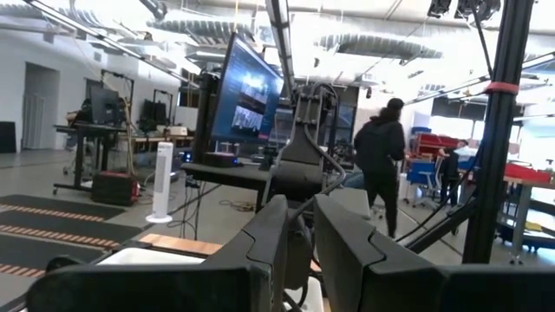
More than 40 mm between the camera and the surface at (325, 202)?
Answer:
yes
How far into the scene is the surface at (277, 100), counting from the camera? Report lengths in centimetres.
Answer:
about 169.3 cm
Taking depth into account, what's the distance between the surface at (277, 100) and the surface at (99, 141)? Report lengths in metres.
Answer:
about 3.257 m
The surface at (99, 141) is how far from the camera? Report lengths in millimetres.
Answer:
about 3821 mm
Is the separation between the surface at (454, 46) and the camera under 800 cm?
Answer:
yes
